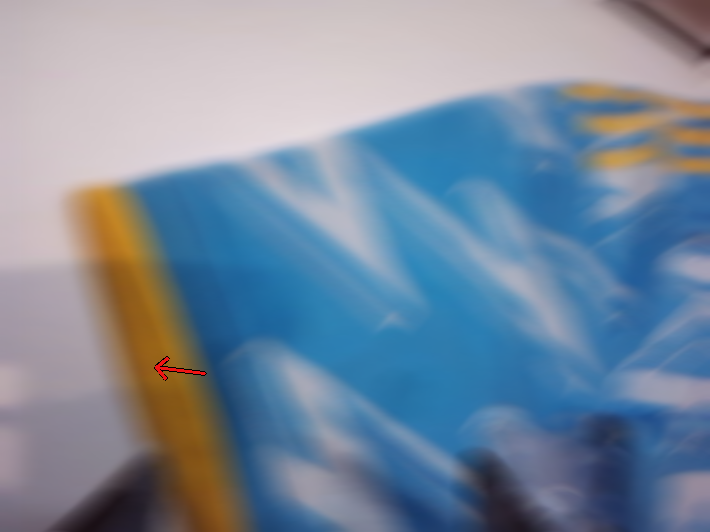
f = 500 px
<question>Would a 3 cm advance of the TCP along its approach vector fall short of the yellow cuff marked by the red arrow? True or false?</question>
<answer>true</answer>
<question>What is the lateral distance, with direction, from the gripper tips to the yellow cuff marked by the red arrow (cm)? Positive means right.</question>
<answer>-4.8</answer>
